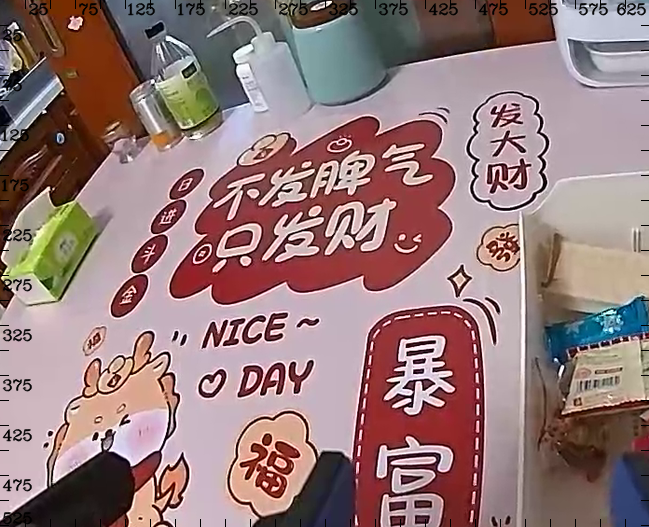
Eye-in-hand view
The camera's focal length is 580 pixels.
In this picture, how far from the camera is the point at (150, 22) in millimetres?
846 mm
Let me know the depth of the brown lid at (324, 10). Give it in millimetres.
687 mm
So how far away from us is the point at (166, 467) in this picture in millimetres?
443 mm
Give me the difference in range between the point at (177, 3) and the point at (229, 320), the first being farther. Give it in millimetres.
285 mm
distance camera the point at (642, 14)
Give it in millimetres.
472 mm
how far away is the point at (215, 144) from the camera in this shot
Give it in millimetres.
816 mm
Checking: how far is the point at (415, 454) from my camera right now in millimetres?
361 mm
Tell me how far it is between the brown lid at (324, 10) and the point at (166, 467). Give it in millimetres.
557 mm
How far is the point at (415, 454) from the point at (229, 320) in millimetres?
238 mm
